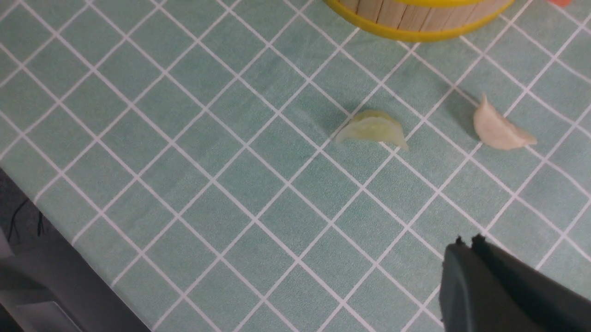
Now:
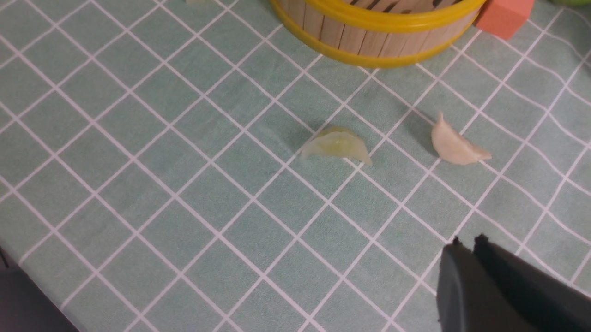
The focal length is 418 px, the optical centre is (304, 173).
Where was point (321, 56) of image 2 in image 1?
[358, 30]
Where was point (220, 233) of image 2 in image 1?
[257, 218]
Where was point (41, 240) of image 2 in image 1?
[90, 221]
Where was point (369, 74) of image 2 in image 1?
[409, 49]
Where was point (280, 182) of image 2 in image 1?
[315, 167]
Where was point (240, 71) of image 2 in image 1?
[274, 49]
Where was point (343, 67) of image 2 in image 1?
[381, 43]
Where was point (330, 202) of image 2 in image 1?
[365, 187]
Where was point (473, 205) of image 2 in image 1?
[514, 193]
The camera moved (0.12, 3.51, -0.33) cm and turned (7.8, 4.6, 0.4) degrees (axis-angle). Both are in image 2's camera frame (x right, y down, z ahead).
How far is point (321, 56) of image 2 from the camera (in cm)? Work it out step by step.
Same point in image 1: (358, 30)
Lens distortion: small
With the camera's turn undone = (358, 30) rotated by (-7.8, -4.6, -0.4) degrees = (322, 92)
Disparity in y = 92 - 56 = 36 px
Pixels from centre = 92 - 173 = -81 px
Depth = (focal length * move down - pixels from centre * move ahead) / disparity = (418 * 3.51 - (-81) * (-0.33)) / 36 = (1467.18 - 26.73) / 36 = 1440.45 / 36 = 40.0 cm
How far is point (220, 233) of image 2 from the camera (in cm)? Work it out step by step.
Same point in image 1: (257, 218)
Lens distortion: small
With the camera's turn undone = (257, 218) rotated by (-7.8, -4.6, -0.4) degrees = (222, 278)
Disparity in y = 278 - 233 = 45 px
Pixels from centre = 278 - 173 = 105 px
Depth = (focal length * move down - pixels from centre * move ahead) / disparity = (418 * 3.51 - 105 * (-0.33)) / 45 = (1467.18 - (-34.65)) / 45 = 1501.83 / 45 = 33.4 cm
